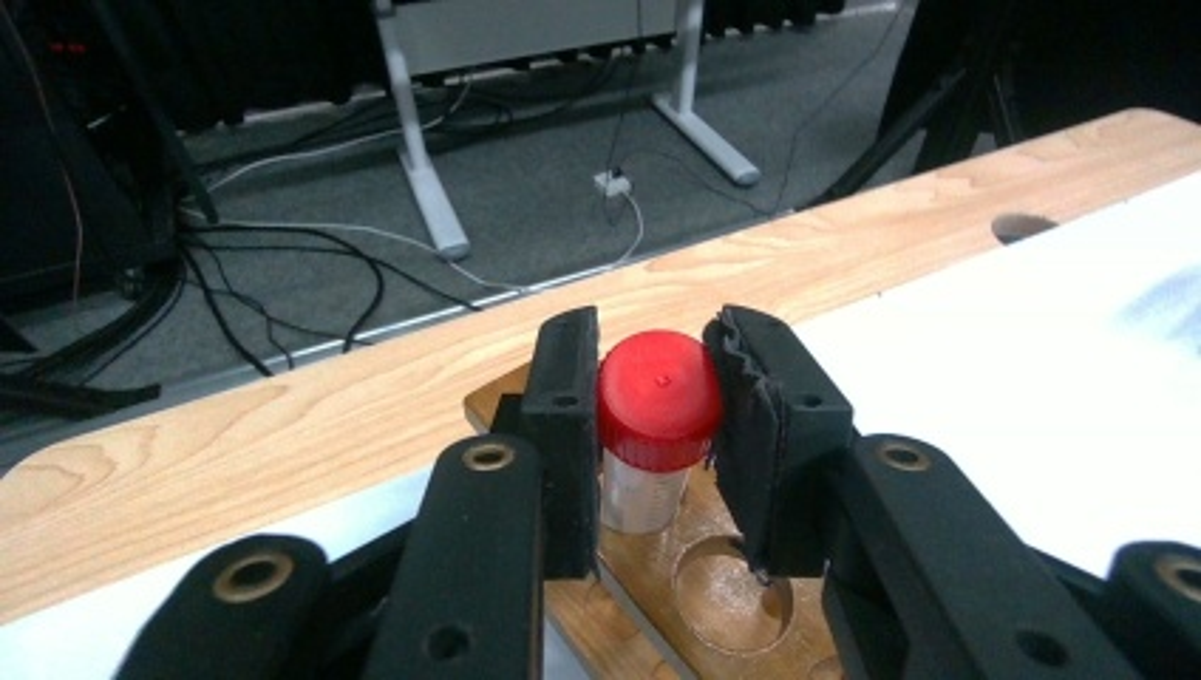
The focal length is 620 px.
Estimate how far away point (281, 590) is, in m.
0.06
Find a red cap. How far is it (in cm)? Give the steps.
Pixel: (661, 395)
Edges: (659, 332), (659, 471)
Apparent size = 471 - 332 = 139 px
Physical size ~ 1.9 cm
Distance from the camera = focal length * physical size / apparent size = 620 * 1.9 / 139 = 8.5 cm
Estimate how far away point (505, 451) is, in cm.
7.1
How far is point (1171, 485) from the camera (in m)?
0.23
